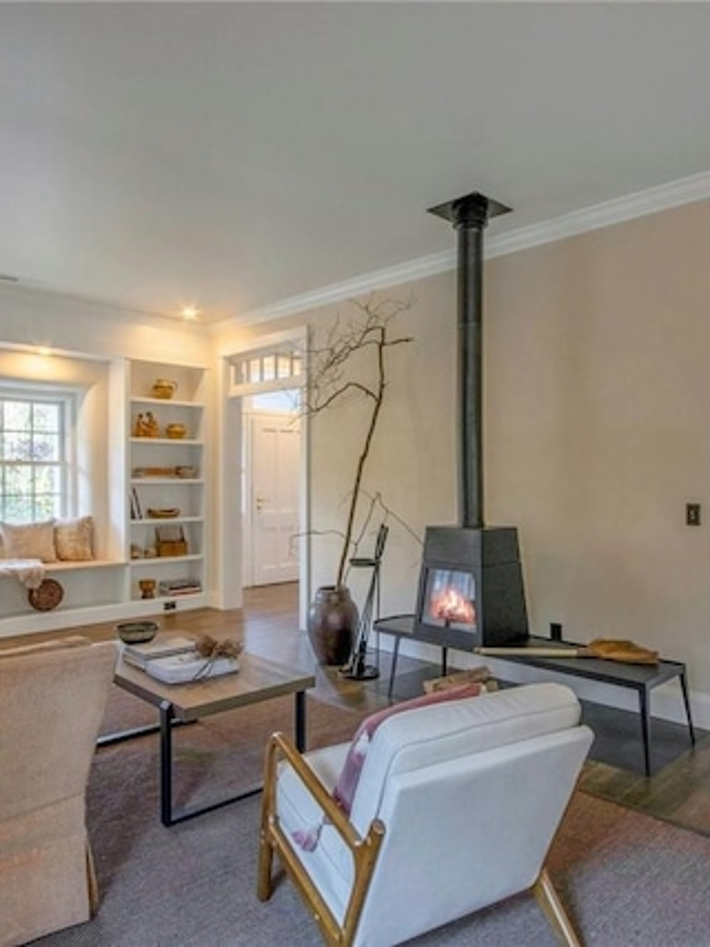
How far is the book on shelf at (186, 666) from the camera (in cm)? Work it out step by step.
Edge pixels: (148, 675), (238, 659)
Actual size ~ 37.5 cm
Apparent size = sqrt((238 - 148)**2 + (675 - 659)**2) = 91 px
Focal length ~ 690 px
Depth = focal length * actual size / apparent size = 690 * 37.5 / 91 = 284.3 cm
